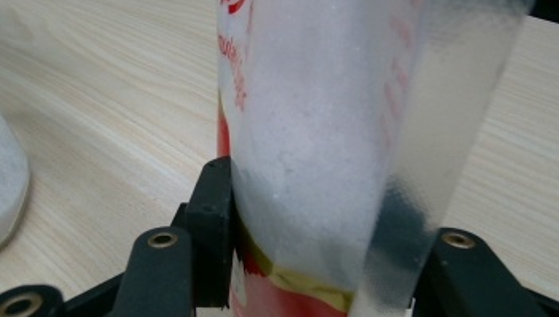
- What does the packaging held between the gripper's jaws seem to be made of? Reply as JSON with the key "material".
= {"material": "clear plastic"}
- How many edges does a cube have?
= Twelve edges
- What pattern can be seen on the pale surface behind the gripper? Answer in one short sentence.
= It has a streaky wood-grain pattern.
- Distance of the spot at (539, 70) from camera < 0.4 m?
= yes
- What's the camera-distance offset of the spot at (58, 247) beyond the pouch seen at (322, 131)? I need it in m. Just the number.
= 0.093
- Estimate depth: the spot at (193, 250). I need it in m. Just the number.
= 0.072
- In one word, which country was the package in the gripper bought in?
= Unknown
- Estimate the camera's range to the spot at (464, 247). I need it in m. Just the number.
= 0.071
